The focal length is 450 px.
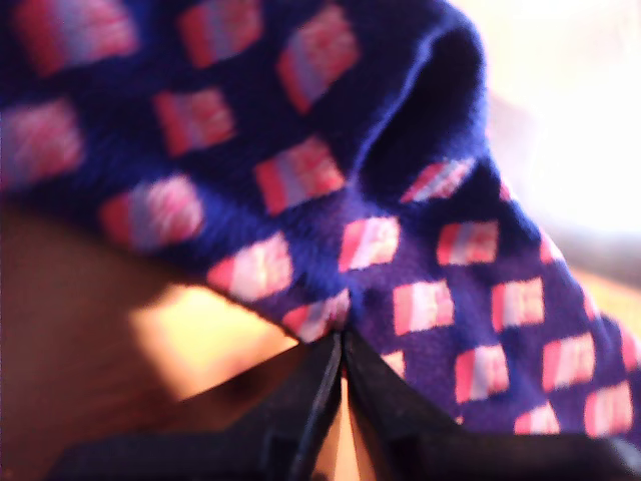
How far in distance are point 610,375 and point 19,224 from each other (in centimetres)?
21.0

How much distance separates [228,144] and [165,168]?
18 mm

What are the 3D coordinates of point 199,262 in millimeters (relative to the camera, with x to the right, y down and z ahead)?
(-34, 3, 118)

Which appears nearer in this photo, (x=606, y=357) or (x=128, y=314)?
(x=128, y=314)

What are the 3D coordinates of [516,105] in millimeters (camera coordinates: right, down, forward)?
(73, -57, 181)

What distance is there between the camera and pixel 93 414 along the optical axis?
0.105 m

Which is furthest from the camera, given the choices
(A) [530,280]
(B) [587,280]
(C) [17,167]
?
(B) [587,280]

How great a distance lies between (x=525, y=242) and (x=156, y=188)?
0.123m

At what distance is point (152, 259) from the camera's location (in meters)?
0.115

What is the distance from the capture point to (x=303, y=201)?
13.0 centimetres

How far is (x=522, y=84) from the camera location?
183mm

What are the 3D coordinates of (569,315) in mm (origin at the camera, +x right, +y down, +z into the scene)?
(90, 25, 172)

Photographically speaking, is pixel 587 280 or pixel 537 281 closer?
pixel 537 281

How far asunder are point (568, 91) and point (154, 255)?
18.3cm

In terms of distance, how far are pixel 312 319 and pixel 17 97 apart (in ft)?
0.296

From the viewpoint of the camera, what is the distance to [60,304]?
103 millimetres

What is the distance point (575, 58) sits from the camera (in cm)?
20.1

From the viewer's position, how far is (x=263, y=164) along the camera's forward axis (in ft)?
0.413

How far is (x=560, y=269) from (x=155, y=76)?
0.487 ft

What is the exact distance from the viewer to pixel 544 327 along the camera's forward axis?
0.169 meters

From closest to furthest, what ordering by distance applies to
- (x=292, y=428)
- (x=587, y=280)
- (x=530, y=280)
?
(x=292, y=428), (x=530, y=280), (x=587, y=280)

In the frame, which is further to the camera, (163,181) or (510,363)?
(510,363)

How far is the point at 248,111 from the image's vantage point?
12.4 centimetres
